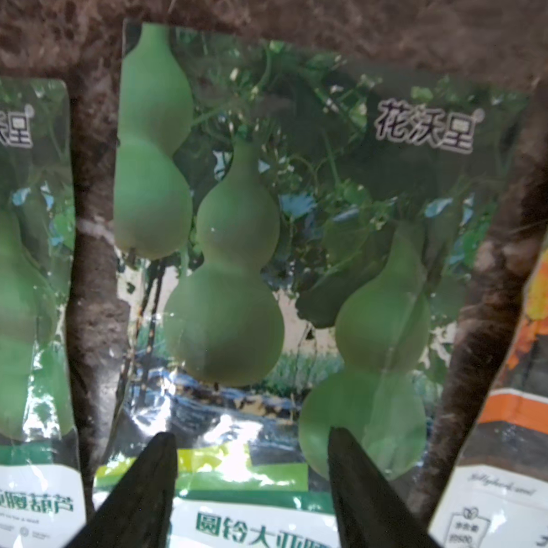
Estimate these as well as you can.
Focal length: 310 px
Q1. The gourd packet located at (312, 172): how do the jaws need to move on all three axes to get there? Write numbers in words.
A1. Right: one inch, up: three inches, forward: one inch

